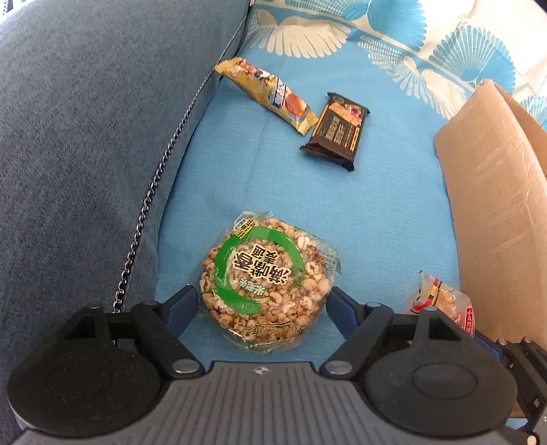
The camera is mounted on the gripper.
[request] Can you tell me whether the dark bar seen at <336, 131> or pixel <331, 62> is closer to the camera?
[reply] The dark bar seen at <336, 131> is in front.
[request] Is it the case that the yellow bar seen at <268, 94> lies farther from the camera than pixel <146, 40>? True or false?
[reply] true
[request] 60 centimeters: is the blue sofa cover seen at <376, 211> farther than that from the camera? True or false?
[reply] false
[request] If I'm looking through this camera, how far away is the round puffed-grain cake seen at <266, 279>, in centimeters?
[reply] The depth is 13.0 centimeters.
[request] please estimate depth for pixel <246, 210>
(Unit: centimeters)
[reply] Looks like 20.6 centimeters.
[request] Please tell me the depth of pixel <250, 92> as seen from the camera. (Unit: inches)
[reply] Close to 9.8 inches.
